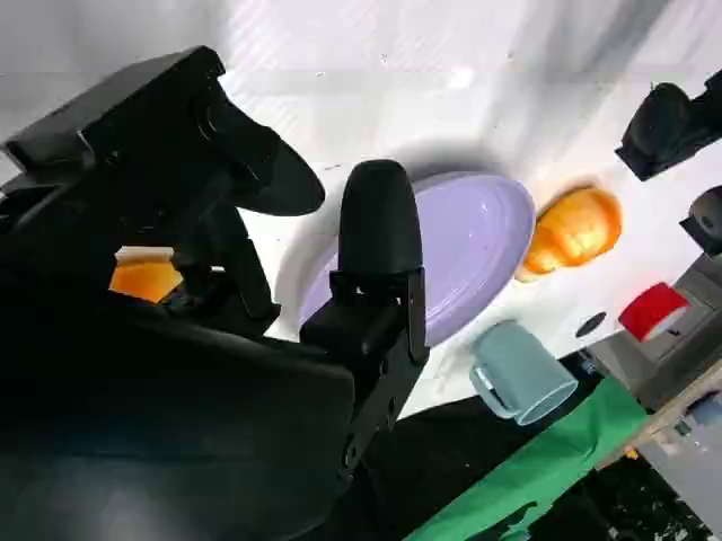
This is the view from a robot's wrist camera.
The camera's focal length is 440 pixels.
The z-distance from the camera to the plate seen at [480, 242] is 13.9 inches.
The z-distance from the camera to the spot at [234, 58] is 6.9 inches.
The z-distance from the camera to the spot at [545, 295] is 19.8 inches.
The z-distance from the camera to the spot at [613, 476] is 98.1 inches.
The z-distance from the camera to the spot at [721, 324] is 63.8 inches.
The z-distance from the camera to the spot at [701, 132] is 8.7 inches.
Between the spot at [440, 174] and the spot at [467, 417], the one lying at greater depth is the spot at [467, 417].
